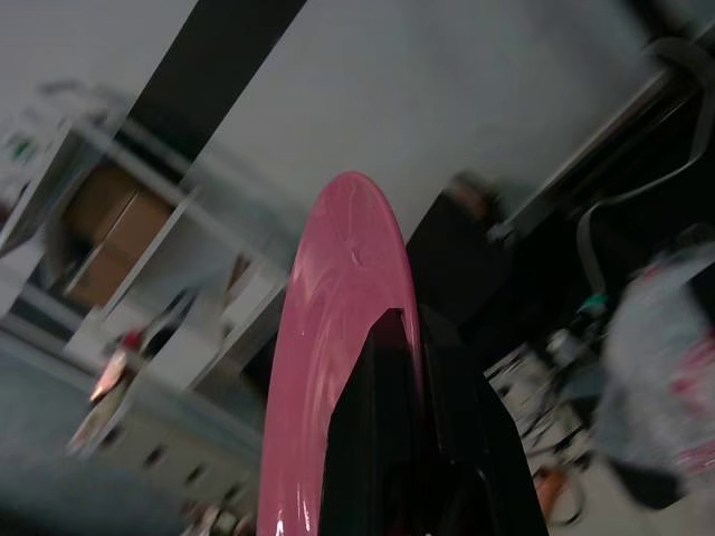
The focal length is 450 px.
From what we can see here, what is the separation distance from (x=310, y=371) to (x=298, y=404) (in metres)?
0.016

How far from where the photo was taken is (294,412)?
0.199m

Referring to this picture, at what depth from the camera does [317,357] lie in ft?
0.638

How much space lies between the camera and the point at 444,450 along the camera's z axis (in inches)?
2.66

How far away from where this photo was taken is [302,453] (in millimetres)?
193

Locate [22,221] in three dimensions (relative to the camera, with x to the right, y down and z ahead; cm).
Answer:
(-96.0, -11.1, 127.3)

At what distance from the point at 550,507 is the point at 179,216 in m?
1.114

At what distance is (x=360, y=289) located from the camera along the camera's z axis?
170mm

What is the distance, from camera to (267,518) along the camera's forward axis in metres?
0.188

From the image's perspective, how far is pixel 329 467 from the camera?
7.4cm

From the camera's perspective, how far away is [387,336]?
0.089m

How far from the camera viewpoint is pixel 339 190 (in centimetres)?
17.4

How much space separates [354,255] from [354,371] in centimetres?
8.9

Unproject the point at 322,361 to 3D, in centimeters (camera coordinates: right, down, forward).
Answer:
(-1.6, 4.3, 19.2)

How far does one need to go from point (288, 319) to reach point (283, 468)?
0.065 meters

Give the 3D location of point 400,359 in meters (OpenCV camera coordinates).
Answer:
(0.008, 0.018, 0.082)
